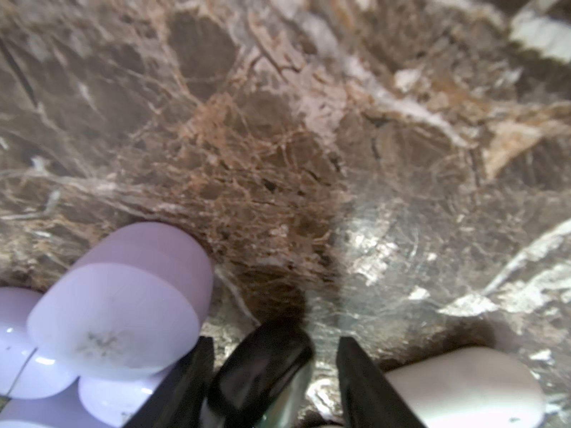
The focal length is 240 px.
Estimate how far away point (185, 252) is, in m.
0.073
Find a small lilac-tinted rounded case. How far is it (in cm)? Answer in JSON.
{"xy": [117, 320], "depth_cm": 6.3}
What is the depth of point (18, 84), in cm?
6.2
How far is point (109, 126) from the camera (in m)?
0.066
